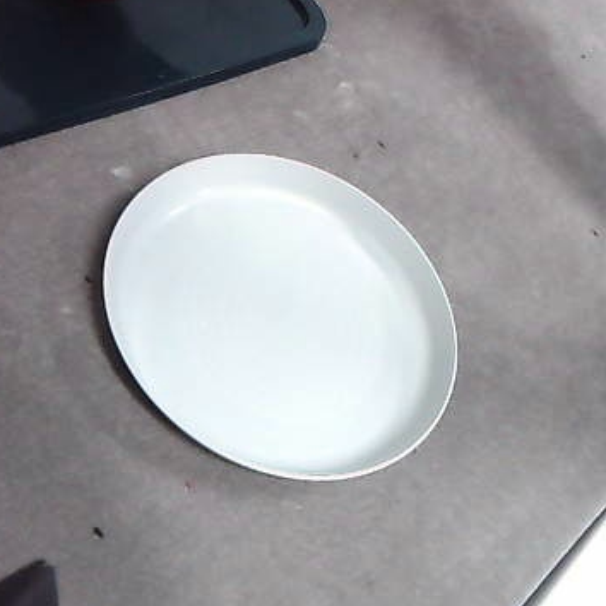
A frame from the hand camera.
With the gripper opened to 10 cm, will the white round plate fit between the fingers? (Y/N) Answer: N.
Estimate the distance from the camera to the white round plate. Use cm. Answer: 40 cm.
